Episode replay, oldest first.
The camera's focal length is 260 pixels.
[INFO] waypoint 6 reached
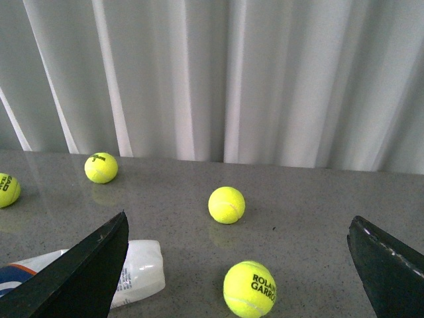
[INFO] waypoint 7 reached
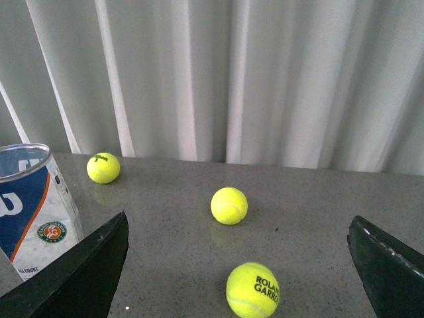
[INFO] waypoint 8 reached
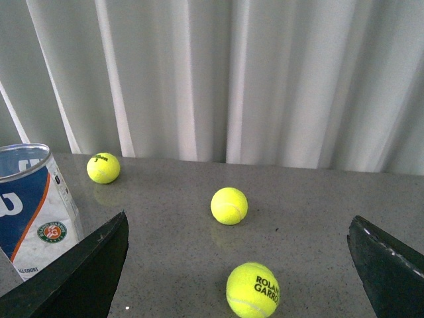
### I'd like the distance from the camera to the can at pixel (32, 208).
It's roughly 26.0 centimetres from the lens.

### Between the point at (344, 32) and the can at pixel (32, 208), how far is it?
~57.3 centimetres

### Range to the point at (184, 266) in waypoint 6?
Looks like 40.4 centimetres.

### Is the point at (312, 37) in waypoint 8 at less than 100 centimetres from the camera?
yes

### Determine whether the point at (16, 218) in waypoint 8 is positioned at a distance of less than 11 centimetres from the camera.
no

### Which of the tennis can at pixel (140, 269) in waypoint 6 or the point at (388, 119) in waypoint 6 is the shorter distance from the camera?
The tennis can at pixel (140, 269) in waypoint 6 is nearer the lens.

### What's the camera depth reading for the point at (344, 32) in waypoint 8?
Roughly 49.8 centimetres from the viewpoint.

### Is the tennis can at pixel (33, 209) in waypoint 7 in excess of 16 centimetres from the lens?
yes

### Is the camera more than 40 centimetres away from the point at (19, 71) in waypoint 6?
yes

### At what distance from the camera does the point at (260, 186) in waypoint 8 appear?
About 59.9 centimetres from the camera.

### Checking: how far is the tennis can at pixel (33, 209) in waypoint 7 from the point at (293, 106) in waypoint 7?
About 54.0 centimetres, straight-line.

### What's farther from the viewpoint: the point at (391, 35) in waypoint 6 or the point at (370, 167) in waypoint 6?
That would be the point at (370, 167) in waypoint 6.

